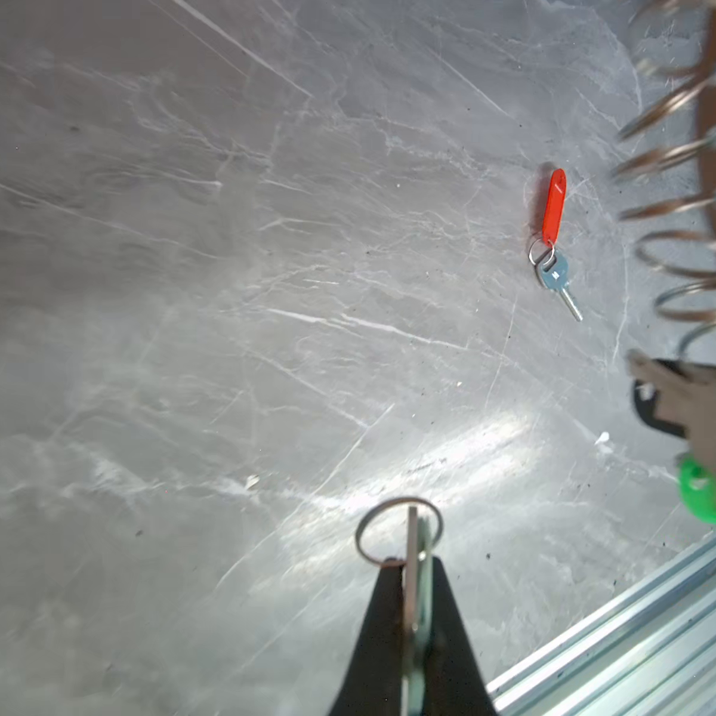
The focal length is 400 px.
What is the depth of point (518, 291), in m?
0.275
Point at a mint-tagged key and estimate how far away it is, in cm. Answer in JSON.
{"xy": [552, 269], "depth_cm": 27.9}
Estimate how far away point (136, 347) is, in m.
0.207
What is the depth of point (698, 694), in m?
0.358
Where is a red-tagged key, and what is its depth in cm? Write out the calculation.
Position in the image: (555, 197)
Edge pixels: (547, 245), (561, 169)
Span in the image = √((561 - 547)² + (245 - 169)²) = 77 px
Physical span ≈ 4.9 cm
Depth = focal length × physical span / span in the image = 400 × 4.9 / 77 = 25.5 cm
